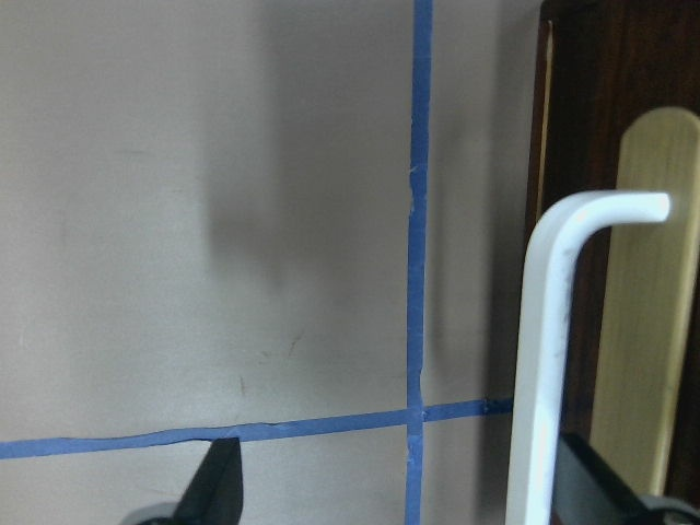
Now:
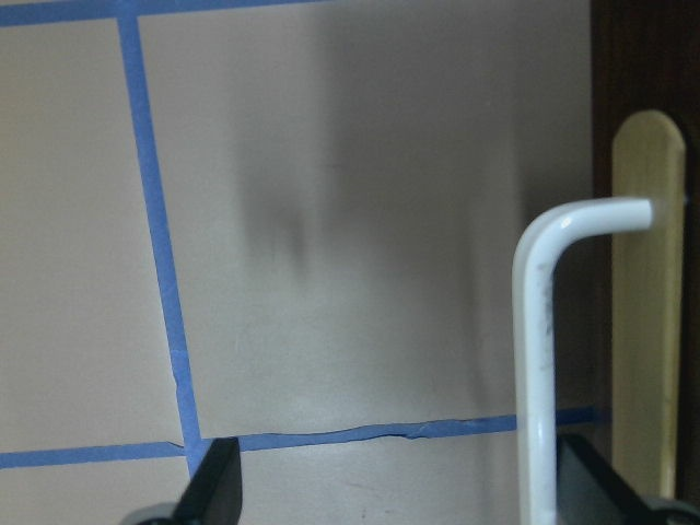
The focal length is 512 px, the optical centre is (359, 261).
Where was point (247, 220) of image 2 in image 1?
[34, 204]
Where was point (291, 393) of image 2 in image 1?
[85, 394]
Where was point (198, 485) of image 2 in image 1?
on the gripper
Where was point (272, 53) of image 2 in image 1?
[65, 22]
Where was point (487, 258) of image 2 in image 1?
[300, 260]
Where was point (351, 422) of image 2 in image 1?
[154, 426]
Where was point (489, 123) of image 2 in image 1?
[303, 122]
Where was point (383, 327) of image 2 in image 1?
[189, 326]
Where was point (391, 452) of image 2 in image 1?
[197, 457]
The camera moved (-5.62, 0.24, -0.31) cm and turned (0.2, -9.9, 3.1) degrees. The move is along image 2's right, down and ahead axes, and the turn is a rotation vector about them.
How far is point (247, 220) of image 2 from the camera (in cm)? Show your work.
Same point in image 1: (34, 204)
Lens distortion: small
Corrected for the turn = (34, 204) rotated by (-0.2, 9.9, -3.1) degrees = (145, 225)
Parallax in x = 145 - 247 = -102 px
Pixels from centre = 145 - 359 = -214 px
Depth = (focal length × move right - pixels from centre × move ahead) / parallax = (512 × (-5.62) - (-214) × (-0.31)) / (-102) = (-2877.44 - 66.34) / (-102) = -2943.78 / (-102) = 28.9 cm
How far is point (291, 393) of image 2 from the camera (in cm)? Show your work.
Same point in image 1: (85, 394)
Lens distortion: small
Corrected for the turn = (85, 394) rotated by (-0.2, 9.9, -3.1) degrees = (197, 398)
Parallax in x = 197 - 291 = -94 px
Pixels from centre = 197 - 359 = -162 px
Depth = (focal length × move right - pixels from centre × move ahead) / parallax = (512 × (-5.62) - (-162) × (-0.31)) / (-94) = (-2877.44 - 50.22) / (-94) = -2927.66 / (-94) = 31.1 cm
